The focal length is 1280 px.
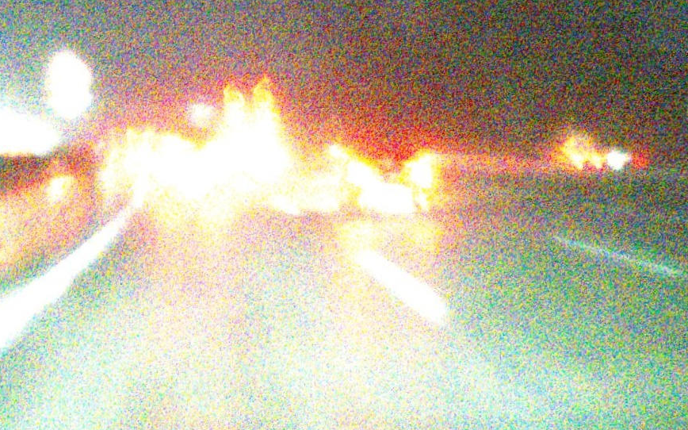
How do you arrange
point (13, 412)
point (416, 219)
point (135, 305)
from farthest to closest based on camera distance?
point (416, 219)
point (135, 305)
point (13, 412)

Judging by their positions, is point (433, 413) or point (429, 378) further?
point (429, 378)

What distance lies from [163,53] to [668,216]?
48.9 feet

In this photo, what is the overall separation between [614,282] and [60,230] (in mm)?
23846

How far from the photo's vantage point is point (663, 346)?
10077 millimetres

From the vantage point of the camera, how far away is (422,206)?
1006 inches

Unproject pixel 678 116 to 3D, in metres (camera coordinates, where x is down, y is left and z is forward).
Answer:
(-2.66, -9.33, 36.32)

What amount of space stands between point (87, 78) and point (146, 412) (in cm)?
2952

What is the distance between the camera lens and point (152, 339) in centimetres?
1026

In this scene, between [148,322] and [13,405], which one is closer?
[13,405]

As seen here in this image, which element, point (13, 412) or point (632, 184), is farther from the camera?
point (632, 184)

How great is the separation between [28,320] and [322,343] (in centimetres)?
300

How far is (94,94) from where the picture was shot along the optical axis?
36.1 metres

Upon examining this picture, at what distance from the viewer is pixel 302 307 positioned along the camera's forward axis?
12.6 m

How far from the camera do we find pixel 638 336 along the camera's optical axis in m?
10.8

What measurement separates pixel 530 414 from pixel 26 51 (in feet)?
99.4

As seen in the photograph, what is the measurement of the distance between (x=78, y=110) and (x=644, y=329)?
27009 mm

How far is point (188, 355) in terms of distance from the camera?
371 inches

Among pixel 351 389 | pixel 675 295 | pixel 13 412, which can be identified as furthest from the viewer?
pixel 675 295

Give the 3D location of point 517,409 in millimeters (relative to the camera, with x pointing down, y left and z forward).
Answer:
(1096, -1027, 7728)

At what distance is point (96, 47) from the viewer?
35.9m

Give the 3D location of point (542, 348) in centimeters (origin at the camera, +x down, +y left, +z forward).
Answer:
(97, -151, 1000)

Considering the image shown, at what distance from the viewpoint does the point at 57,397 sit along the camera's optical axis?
25.9 feet
